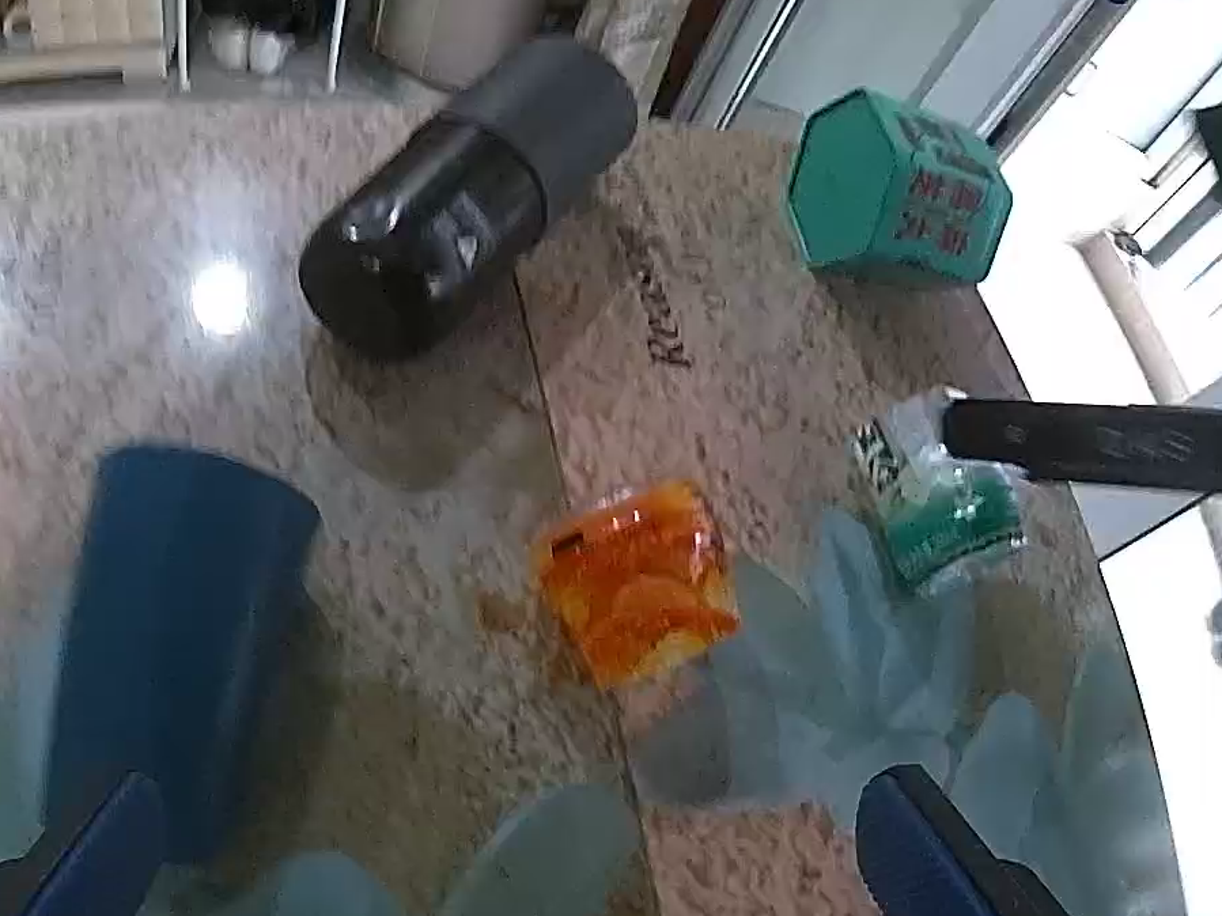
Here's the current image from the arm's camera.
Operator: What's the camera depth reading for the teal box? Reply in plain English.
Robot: The teal box sits about 36.8 centimetres away.
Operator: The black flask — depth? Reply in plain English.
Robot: The black flask sits about 30.7 centimetres away.
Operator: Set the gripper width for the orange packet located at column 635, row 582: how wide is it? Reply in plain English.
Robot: Around 6.2 centimetres, I'd say.
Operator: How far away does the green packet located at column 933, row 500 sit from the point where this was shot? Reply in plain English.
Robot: Close to 33.0 centimetres.
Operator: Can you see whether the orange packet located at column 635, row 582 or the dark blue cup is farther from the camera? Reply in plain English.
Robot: I think the orange packet.
